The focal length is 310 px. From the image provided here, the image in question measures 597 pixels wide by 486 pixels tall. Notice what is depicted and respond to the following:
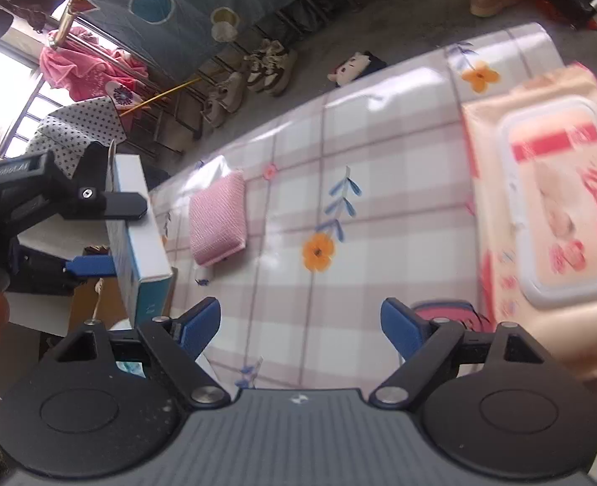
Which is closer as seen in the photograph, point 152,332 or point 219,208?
point 152,332

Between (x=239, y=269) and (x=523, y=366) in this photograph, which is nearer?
(x=523, y=366)

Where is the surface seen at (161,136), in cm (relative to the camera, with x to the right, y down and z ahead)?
(-80.5, -62.0, 164.8)

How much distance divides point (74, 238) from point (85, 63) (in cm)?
117.4

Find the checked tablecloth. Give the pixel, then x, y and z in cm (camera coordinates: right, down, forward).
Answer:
[378, 208], at (6.8, -2.9, 26.1)

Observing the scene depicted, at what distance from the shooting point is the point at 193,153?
61.24 inches

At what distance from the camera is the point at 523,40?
186mm

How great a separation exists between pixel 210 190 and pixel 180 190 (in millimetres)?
172

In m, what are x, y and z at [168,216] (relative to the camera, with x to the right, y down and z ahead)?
(-0.240, -0.048, 0.544)

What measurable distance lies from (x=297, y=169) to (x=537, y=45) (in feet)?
0.938

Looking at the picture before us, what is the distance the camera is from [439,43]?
0.757 m

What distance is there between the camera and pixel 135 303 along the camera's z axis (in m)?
0.164

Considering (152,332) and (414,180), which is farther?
(414,180)

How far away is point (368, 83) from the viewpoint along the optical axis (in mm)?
306

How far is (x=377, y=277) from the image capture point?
9.64 inches

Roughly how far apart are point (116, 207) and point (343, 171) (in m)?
0.207

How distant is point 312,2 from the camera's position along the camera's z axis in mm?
1055

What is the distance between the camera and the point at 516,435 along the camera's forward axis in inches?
1.51

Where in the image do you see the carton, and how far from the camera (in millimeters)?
[140, 234], 169 millimeters
